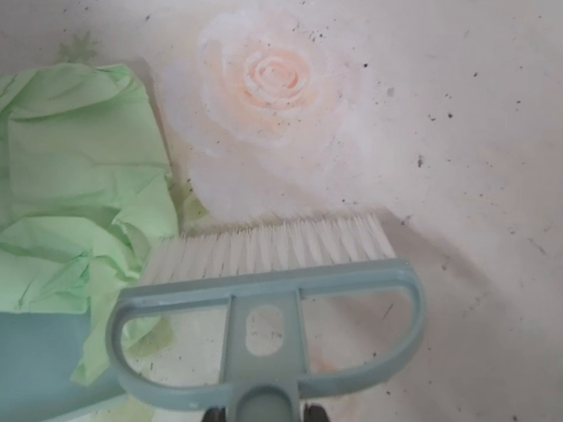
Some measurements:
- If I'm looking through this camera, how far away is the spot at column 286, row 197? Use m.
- 0.201 m
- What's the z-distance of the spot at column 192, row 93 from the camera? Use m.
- 0.212 m
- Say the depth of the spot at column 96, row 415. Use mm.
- 173 mm
